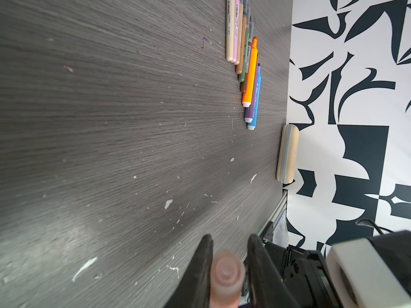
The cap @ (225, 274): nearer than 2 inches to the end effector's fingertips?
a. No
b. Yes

b. Yes

